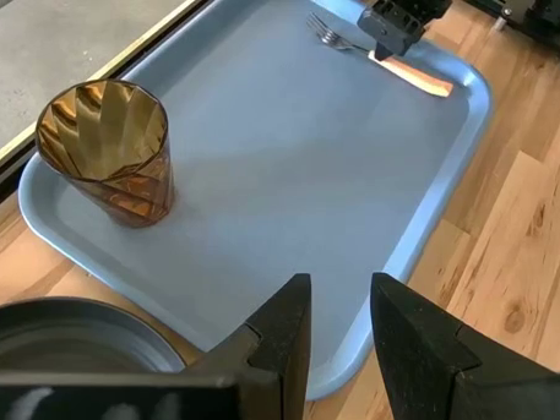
Lateral shift needed to align the end effector with the amber patterned cup? Reply in plain English.
Something like 0.182 meters to the left.
Teleop question: on the wrist feed, do I drive up or down to aim at the amber patterned cup? Reply in plain English.
Nudge it up.
Measure how far the tray at (x=324, y=153) is from the gripper's fingertips. Reply in plain English.
Around 0.342 meters, I'd say.
Determine if the end effector, advanced 0.45 meters along its pointing direction, would still be short of the amber patterned cup. Yes or no?
no
